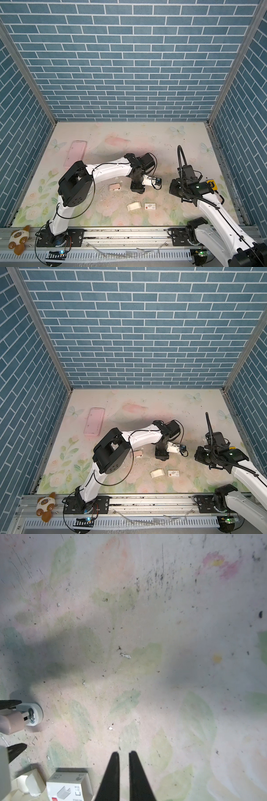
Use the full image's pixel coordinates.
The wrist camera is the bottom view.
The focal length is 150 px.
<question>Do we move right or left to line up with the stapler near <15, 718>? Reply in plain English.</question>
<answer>The stapler near <15, 718> lies to the gripper's left.</answer>
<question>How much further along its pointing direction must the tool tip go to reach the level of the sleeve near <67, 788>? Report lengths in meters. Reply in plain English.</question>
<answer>Projected onto the approach axis, the distance from the fingertips to the sleeve near <67, 788> comes to 0.041 m.</answer>
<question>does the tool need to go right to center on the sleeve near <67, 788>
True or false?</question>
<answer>False.</answer>
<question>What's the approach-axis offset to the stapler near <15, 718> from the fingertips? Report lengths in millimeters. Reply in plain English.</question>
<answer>Only counting the approach direction, the stapler near <15, 718> is forward of the fingertip plane by 77 mm.</answer>
